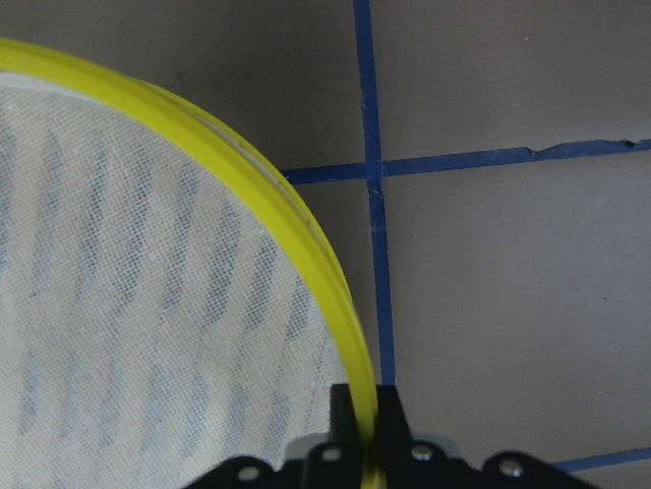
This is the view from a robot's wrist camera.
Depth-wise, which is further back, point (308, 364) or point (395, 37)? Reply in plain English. point (395, 37)
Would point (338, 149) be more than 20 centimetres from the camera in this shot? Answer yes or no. Yes.
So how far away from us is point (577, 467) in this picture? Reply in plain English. Depth: 35.4 centimetres.
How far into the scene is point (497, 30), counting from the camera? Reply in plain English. I'd say 29.0 centimetres.
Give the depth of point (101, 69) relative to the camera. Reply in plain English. Close to 10.3 centimetres.
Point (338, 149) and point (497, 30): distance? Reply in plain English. I'd say 12.2 centimetres.
